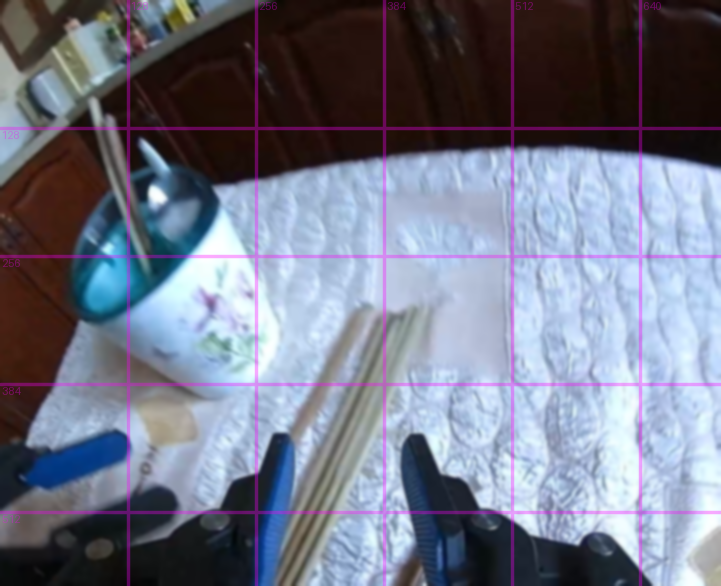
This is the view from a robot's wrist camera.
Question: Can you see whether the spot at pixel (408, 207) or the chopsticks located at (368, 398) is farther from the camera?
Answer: spot at pixel (408, 207)

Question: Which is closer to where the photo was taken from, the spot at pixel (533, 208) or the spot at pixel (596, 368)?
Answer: spot at pixel (596, 368)

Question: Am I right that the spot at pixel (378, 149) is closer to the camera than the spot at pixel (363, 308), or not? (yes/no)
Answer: No.

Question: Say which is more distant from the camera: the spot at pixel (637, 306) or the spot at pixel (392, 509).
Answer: spot at pixel (637, 306)

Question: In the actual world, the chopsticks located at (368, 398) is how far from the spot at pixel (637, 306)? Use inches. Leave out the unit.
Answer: 7.3

